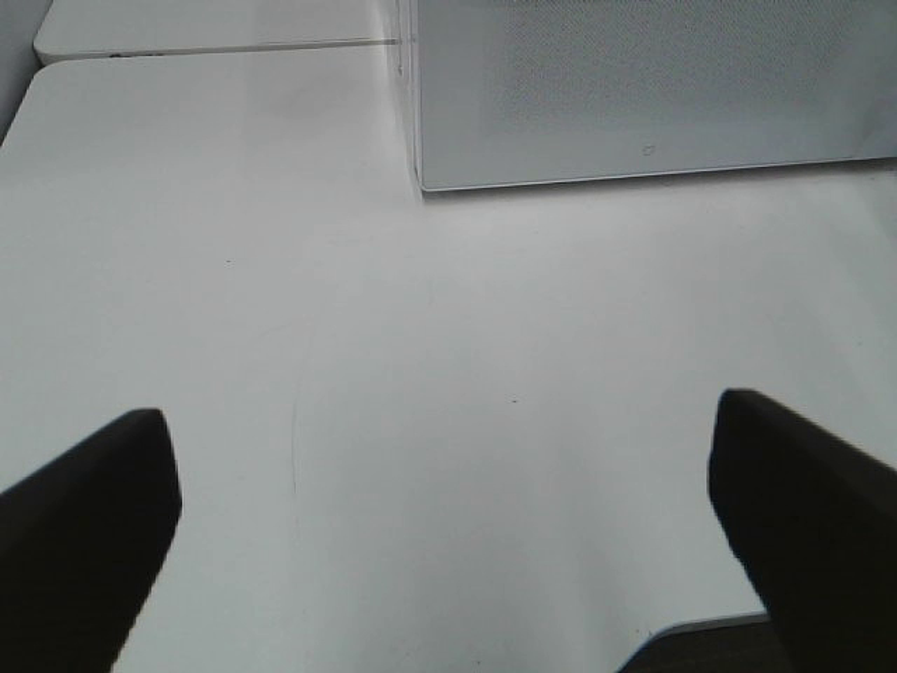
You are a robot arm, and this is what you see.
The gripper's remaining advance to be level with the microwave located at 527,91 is 0.407m.
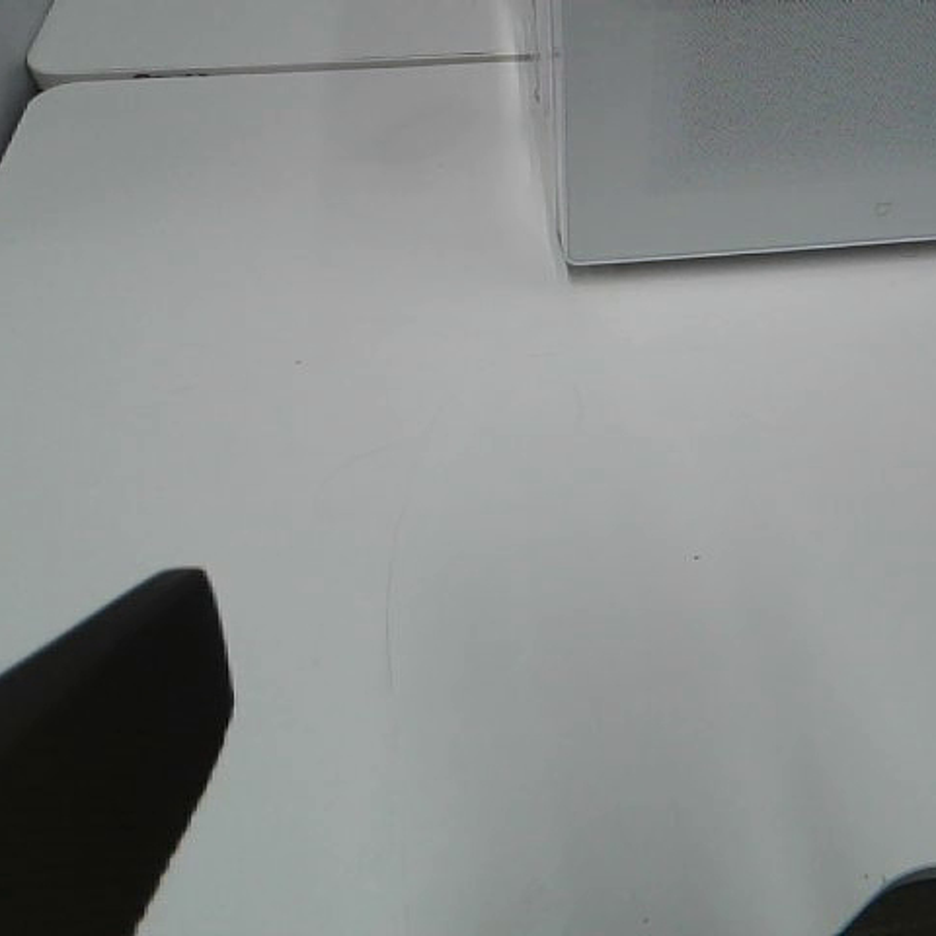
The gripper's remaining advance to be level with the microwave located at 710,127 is 0.419m.
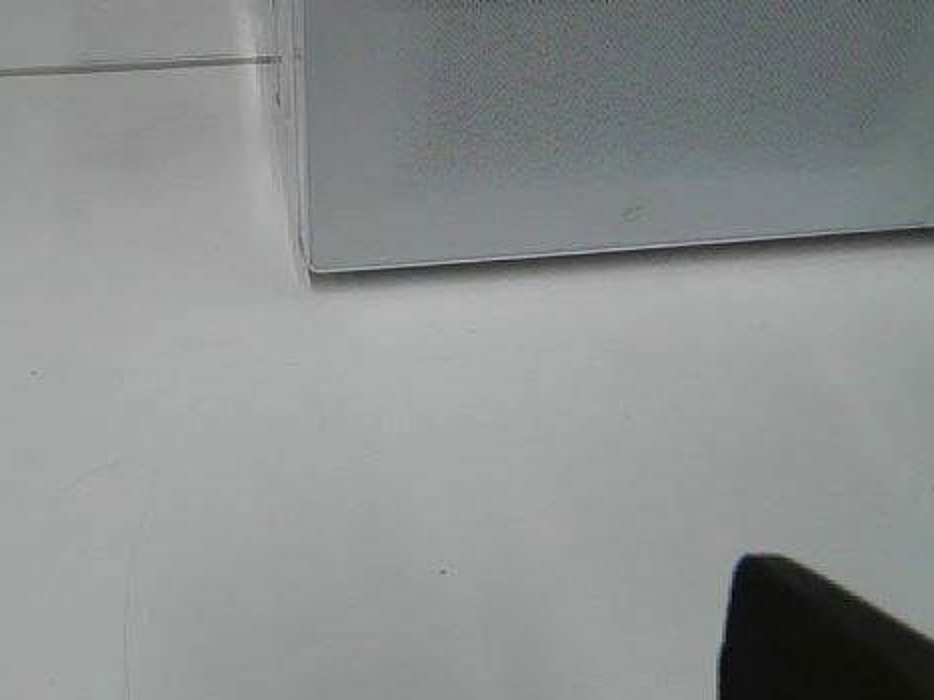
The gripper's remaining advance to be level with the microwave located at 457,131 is 0.407m.
